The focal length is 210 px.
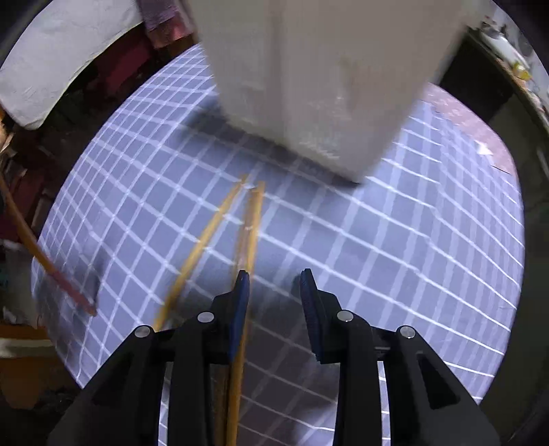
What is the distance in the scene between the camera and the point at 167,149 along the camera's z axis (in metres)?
0.176

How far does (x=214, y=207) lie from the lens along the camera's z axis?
15.4 centimetres

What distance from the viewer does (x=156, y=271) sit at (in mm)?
142

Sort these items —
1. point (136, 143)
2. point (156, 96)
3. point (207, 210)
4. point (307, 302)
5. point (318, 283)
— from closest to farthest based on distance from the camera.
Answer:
point (307, 302) → point (318, 283) → point (207, 210) → point (136, 143) → point (156, 96)

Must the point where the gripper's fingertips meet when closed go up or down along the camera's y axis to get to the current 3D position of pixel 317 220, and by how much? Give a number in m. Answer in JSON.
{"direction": "up", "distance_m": 0.041}

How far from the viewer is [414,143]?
0.162 m

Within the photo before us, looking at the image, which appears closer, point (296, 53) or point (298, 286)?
point (296, 53)

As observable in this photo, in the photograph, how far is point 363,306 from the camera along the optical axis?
12.6 centimetres

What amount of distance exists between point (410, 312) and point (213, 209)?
16.7cm

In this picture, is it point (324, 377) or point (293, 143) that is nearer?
point (324, 377)

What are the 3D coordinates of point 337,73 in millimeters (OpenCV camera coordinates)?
(30, -70, 75)

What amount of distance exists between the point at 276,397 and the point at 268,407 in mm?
11

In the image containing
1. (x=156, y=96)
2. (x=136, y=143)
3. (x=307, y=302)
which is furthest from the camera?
(x=156, y=96)

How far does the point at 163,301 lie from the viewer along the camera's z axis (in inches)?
5.33

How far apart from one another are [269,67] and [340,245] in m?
0.121

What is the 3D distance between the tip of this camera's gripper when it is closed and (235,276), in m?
0.027

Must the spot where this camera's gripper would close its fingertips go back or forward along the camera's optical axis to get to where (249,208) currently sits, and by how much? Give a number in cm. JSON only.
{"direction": "forward", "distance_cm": 2.2}

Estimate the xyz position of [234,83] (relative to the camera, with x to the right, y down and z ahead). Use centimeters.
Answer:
(-2.6, -9.7, 11.9)

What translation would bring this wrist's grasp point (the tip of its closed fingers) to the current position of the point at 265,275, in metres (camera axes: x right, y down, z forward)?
(-0.006, -0.004, 0.008)

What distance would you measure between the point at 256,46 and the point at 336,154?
87mm

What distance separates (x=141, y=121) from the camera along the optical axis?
195mm

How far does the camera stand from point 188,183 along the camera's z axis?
6.39 inches

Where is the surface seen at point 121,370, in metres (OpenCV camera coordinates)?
(-0.051, 0.050, 0.045)

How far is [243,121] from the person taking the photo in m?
0.159

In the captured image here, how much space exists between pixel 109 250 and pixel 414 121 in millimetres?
334

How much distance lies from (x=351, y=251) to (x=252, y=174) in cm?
9.3
